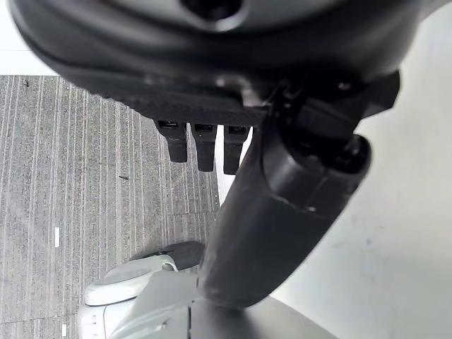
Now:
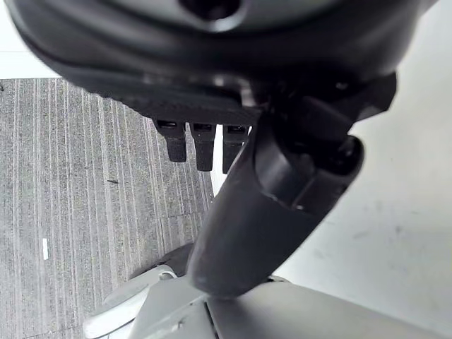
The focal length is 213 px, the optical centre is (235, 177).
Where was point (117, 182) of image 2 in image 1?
[128, 178]
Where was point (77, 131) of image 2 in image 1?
[94, 128]
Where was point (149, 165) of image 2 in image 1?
[159, 164]
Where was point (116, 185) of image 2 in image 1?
[126, 181]
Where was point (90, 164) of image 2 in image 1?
[104, 160]
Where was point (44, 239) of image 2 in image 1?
[57, 228]
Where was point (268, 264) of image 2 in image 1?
on the gripper
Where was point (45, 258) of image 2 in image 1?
[56, 245]
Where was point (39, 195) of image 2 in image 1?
[55, 187]
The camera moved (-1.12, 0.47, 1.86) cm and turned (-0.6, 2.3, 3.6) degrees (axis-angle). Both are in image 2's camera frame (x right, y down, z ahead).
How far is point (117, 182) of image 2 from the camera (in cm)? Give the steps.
Same point in image 1: (128, 178)
Lens distortion: small
Without the rotation = (128, 178) rotated by (0.6, -2.3, -3.6) degrees = (117, 183)
Shift in y = 183 - 182 = 1 px, too small to triangulate
Depth by eye ≈ 64.2 cm
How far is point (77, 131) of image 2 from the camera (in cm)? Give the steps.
Same point in image 1: (94, 128)
Lens distortion: small
Without the rotation = (94, 128) rotated by (0.6, -2.3, -3.6) degrees = (78, 134)
Shift in y = 134 - 131 = 3 px, too small to triangulate
Depth by eye ≈ 64.7 cm
